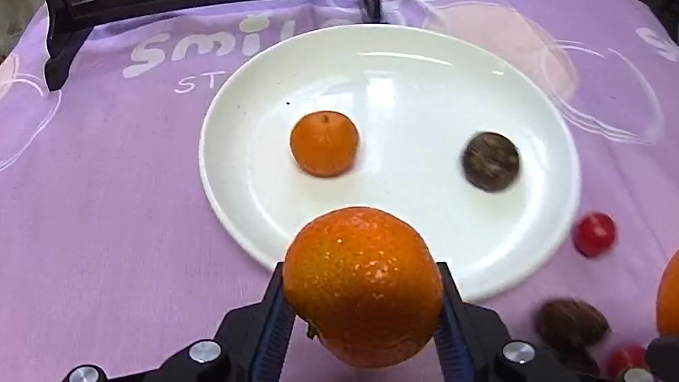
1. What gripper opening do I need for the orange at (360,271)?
Approximately 1.7 inches
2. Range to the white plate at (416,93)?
Approximately 12.9 inches
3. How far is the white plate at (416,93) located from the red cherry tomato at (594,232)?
Approximately 6.9 inches
